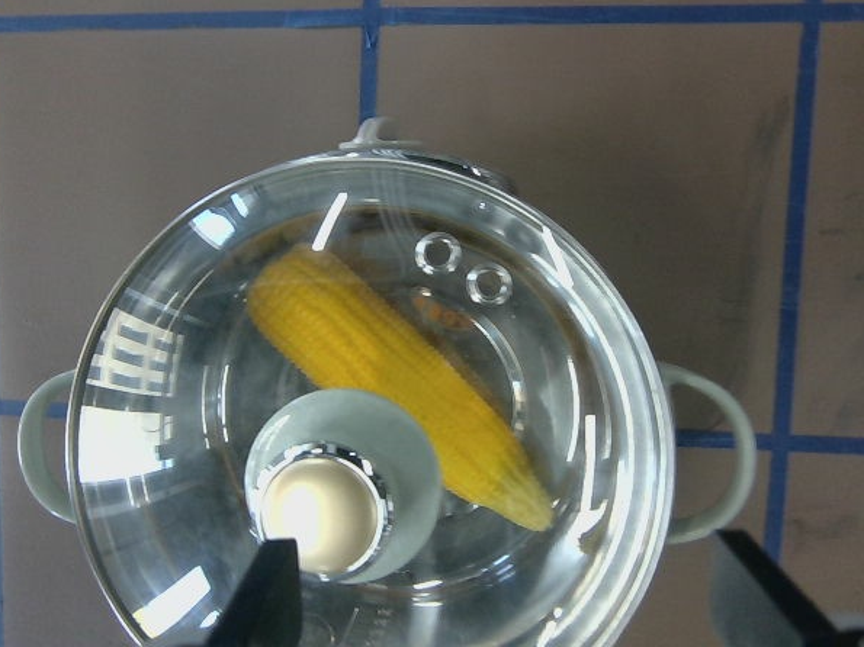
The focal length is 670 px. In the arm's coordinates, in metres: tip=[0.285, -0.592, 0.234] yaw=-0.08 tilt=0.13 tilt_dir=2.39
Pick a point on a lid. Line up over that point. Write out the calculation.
Lid: pixel (237, 341)
Going straight down, the gripper lands at: (512, 412)
Gap right in the image: about -0.130 m
Gap up in the image: about 0.038 m
Image right, in the arm's axes = (cos(yaw), sin(yaw)) = (cos(-0.08), sin(-0.08)) = (0.997, -0.080)
Image up, in the arm's axes = (-sin(yaw), cos(yaw)) = (0.080, 0.997)
Move = gap right * image right + gap up * image up = -0.130 * (0.997, -0.080) + 0.038 * (0.080, 0.997) = (-0.127, 0.048) m
Target = tip + move = (0.285, -0.592) + (-0.127, 0.048) = (0.158, -0.544) m
Distance to move = sqrt((-0.127)^2 + 0.048^2) = 0.136 m
Lined up already (within 0.02 m)? 0.136 >= 0.02, so no
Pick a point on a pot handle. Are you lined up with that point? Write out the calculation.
Pot handle: pixel (44, 486)
Going straight down, the gripper lands at: (512, 412)
Gap right in the image: about -0.207 m
Gap up in the image: about -0.024 m
Image right, in the arm's axes = (cos(yaw), sin(yaw)) = (cos(-0.08), sin(-0.08)) = (0.997, -0.080)
Image up, in the arm's axes = (-sin(yaw), cos(yaw)) = (0.080, 0.997)
Move = gap right * image right + gap up * image up = -0.207 * (0.997, -0.080) + (-0.024) * (0.080, 0.997) = (-0.208, -0.007) m
Target = tip + move = (0.285, -0.592) + (-0.208, -0.007) = (0.077, -0.599) m
Distance to move = sqrt((-0.208)^2 + (-0.007)^2) = 0.208 m
Lined up (within 0.02 m)? 0.208 >= 0.02, so no
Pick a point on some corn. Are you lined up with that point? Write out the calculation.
Corn: pixel (321, 316)
Going straight down, the gripper lands at: (512, 412)
Gap right in the image: about -0.084 m
Gap up in the image: about 0.049 m
Image right, in the arm's axes = (cos(yaw), sin(yaw)) = (cos(-0.08), sin(-0.08)) = (0.997, -0.080)
Image up, in the arm's axes = (-sin(yaw), cos(yaw)) = (0.080, 0.997)
Move = gap right * image right + gap up * image up = -0.084 * (0.997, -0.080) + 0.049 * (0.080, 0.997) = (-0.080, 0.056) m
Target = tip + move = (0.285, -0.592) + (-0.080, 0.056) = (0.205, -0.536) m
Distance to move = sqrt((-0.080)^2 + 0.056^2) = 0.098 m
Lined up (within 0.02 m)? 0.098 >= 0.02, so no
